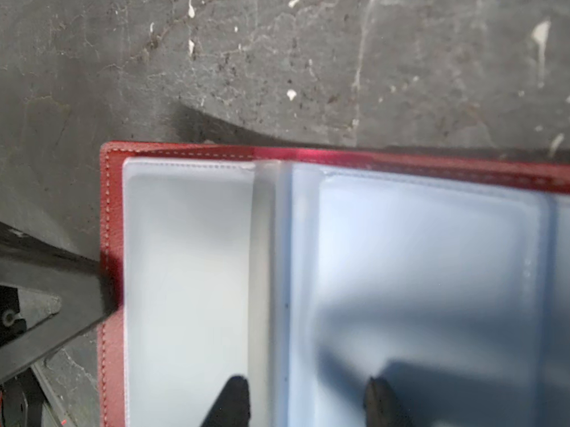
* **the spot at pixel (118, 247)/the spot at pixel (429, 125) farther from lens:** The spot at pixel (118, 247)
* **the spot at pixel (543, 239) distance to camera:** 7 centimetres
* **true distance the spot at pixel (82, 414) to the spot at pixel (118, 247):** 16 centimetres
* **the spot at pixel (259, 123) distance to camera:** 13 centimetres
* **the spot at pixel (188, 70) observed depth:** 15 centimetres
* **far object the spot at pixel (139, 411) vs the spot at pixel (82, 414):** The spot at pixel (82, 414)
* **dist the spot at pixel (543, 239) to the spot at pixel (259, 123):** 9 centimetres
